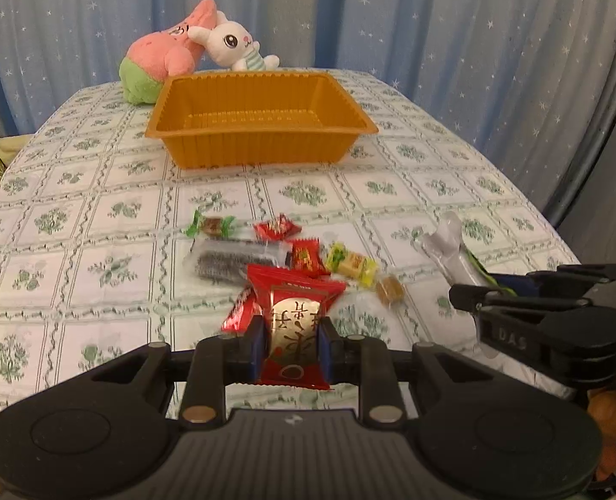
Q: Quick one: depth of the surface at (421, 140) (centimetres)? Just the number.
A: 50.4
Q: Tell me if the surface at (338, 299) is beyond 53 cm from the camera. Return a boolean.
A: false
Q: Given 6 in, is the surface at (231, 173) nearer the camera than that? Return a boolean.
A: false
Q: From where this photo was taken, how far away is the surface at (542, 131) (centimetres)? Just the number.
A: 92.7
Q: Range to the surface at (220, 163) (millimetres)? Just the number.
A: 372
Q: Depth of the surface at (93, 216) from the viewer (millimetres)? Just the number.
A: 295
